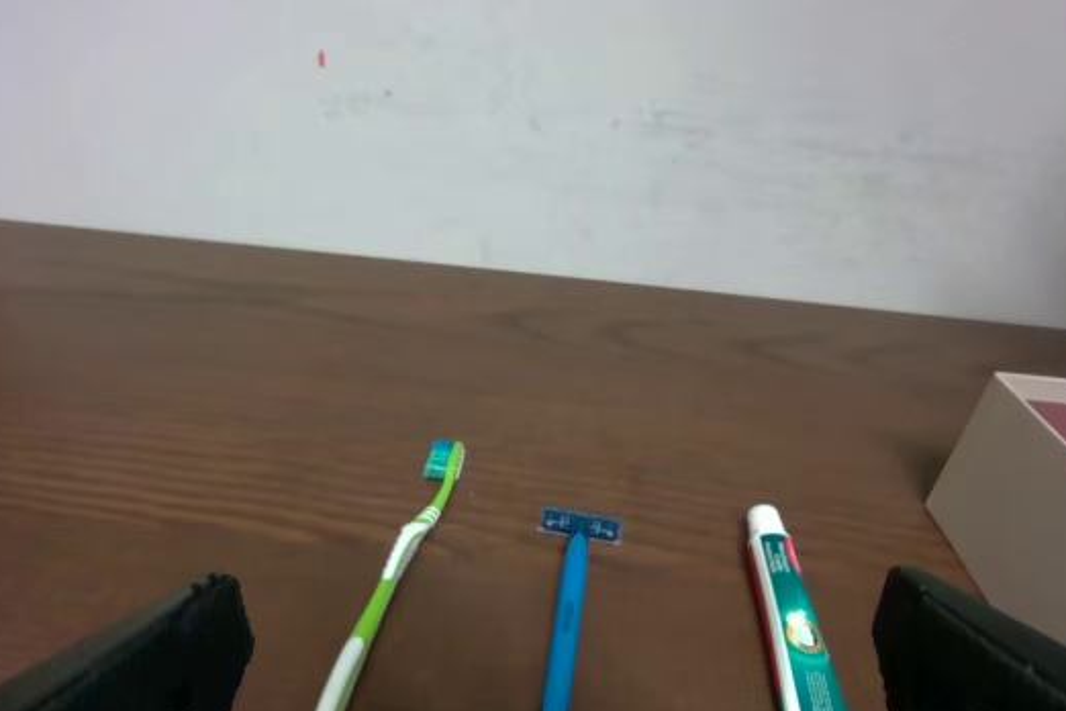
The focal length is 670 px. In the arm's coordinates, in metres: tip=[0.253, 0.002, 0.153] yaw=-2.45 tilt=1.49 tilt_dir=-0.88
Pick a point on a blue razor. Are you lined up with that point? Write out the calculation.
Blue razor: pixel (585, 528)
Where the gripper would land if it went straight down: below the image
Gap right in the image ~ 0.036 m
Gap up in the image ~ 0.179 m
Image right, in the arm's axes = (cos(yaw), sin(yaw)) = (cos(-2.45), sin(-2.45)) = (-0.770, -0.638)
Image up, in the arm's axes = (-sin(yaw), cos(yaw)) = (0.638, -0.770)
Move = gap right * image right + gap up * image up = 0.036 * (-0.770, -0.638) + 0.179 * (0.638, -0.770) = (0.086, -0.161) m
Target = tip + move = (0.253, 0.002) + (0.086, -0.161) = (0.339, -0.159) m
Distance to move = sqrt(0.086**2 + (-0.161)**2) = 0.183 m
Lined up (within 0.02 m)? 0.183 >= 0.02, so no
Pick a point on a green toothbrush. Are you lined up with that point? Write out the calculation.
Green toothbrush: pixel (444, 468)
Where the gripper would land if it went straight down: below the image
Gap right in the image ~ -0.038 m
Gap up in the image ~ 0.216 m
Image right, in the arm's axes = (cos(yaw), sin(yaw)) = (cos(-2.45), sin(-2.45)) = (-0.770, -0.638)
Image up, in the arm's axes = (-sin(yaw), cos(yaw)) = (0.638, -0.770)
Move = gap right * image right + gap up * image up = -0.038 * (-0.770, -0.638) + 0.216 * (0.638, -0.770) = (0.167, -0.142) m
Target = tip + move = (0.253, 0.002) + (0.167, -0.142) = (0.420, -0.140) m
Distance to move = sqrt(0.167**2 + (-0.142)**2) = 0.219 m
Lined up (within 0.02 m)? 0.219 >= 0.02, so no
